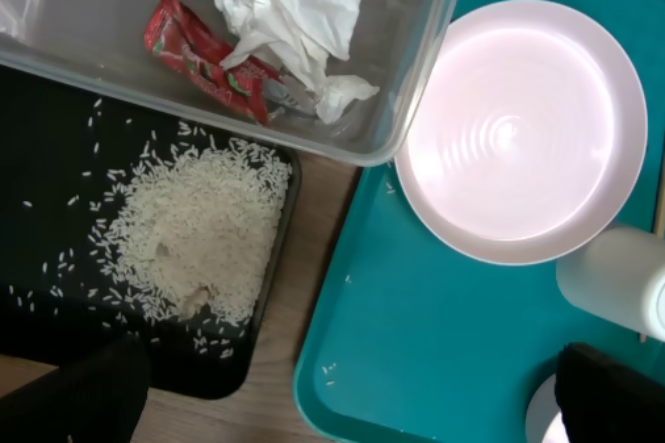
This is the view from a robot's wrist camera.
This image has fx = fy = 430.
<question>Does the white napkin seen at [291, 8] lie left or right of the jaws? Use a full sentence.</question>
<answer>For alignment with the white napkin seen at [291, 8], the direction of travel is left.</answer>
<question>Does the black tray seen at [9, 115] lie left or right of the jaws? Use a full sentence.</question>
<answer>For alignment with the black tray seen at [9, 115], the direction of travel is left.</answer>
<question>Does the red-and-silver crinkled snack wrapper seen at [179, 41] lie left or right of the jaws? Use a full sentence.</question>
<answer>For alignment with the red-and-silver crinkled snack wrapper seen at [179, 41], the direction of travel is left.</answer>
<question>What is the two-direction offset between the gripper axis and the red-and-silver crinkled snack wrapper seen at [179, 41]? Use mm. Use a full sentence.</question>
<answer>Aligning the claw with the red-and-silver crinkled snack wrapper seen at [179, 41] in gripper coordinates takes 105 millimetres to the left and 50 millimetres up.</answer>
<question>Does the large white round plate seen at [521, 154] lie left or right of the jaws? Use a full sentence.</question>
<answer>For alignment with the large white round plate seen at [521, 154], the direction of travel is right.</answer>
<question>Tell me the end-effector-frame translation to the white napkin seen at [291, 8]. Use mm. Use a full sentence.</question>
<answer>In the end effector's own frame, reaching the white napkin seen at [291, 8] takes a move of 38 millimetres to the left, 67 millimetres up and 205 millimetres forward.</answer>
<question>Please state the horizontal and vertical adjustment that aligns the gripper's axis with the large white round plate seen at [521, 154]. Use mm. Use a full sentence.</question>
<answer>In the gripper's own frame, pointing the fingers straight at the large white round plate seen at [521, 154] calls for a shift of 125 millimetres to the right and 33 millimetres down.</answer>
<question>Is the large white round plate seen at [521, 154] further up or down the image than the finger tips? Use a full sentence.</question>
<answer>In the image, the large white round plate seen at [521, 154] appears further up.</answer>
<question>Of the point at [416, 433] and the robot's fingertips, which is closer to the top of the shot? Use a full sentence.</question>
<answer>The robot's fingertips are closer to the top edge than the point at [416, 433].</answer>
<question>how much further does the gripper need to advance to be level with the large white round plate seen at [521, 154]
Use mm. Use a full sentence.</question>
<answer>The large white round plate seen at [521, 154] lies ahead of the gripper tips, along the gripper axis, by 236 millimetres.</answer>
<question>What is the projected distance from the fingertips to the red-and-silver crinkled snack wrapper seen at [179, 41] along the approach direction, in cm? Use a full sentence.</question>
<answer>Along the gripper's pointing direction, the red-and-silver crinkled snack wrapper seen at [179, 41] lies ahead of the fingertips by 19.9 centimetres.</answer>
